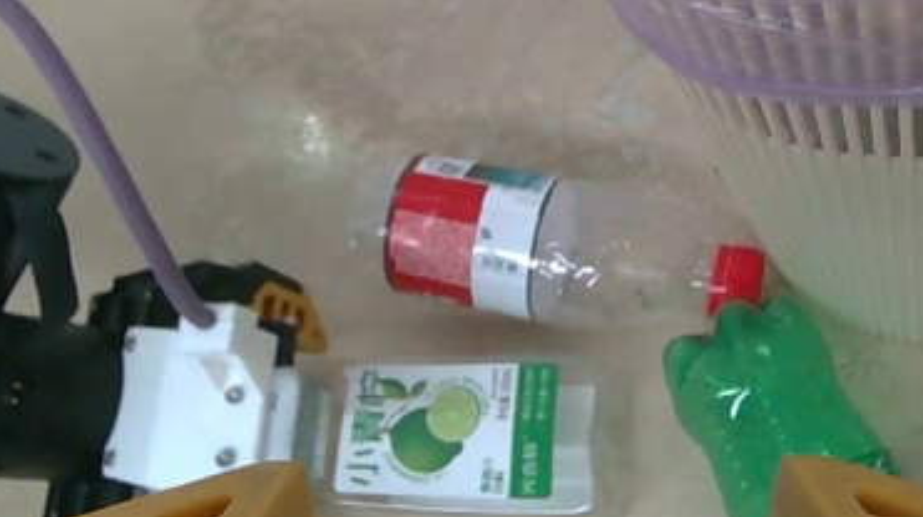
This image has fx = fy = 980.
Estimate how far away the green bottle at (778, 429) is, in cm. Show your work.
Physical span ≈ 5.5 cm
Endpoints: (712, 467), (844, 392)
Apparent span = √((844 - 712)² + (467 - 392)²) = 152 px
Distance = focal length × physical span / apparent span = 980 × 5.5 / 152 = 35.5 cm
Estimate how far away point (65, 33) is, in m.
0.642
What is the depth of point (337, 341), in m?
0.473
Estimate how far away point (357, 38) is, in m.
0.556
